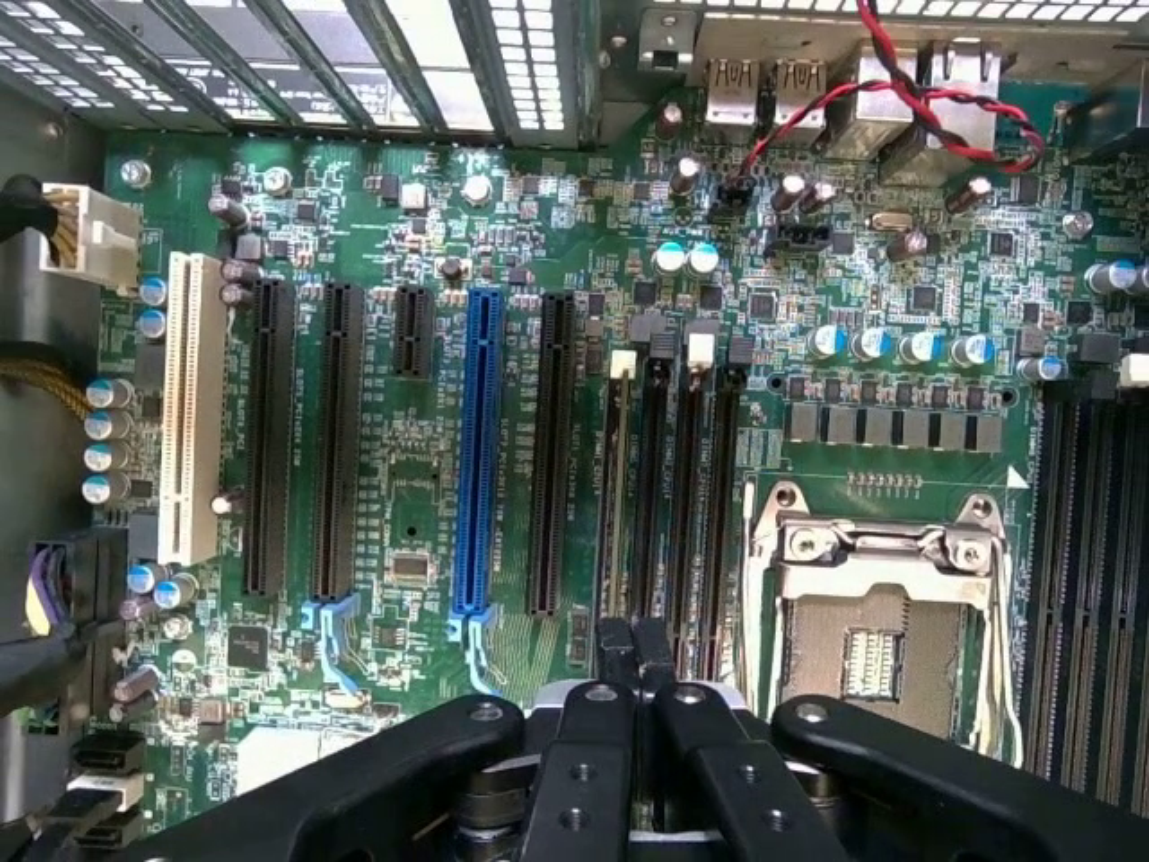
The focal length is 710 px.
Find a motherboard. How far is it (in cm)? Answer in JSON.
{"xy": [451, 591], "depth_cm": 20.5}
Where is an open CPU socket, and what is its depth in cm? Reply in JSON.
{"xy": [875, 620], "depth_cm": 20.1}
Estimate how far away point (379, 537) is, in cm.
20.6
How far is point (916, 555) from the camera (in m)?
0.195
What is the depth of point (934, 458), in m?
0.201
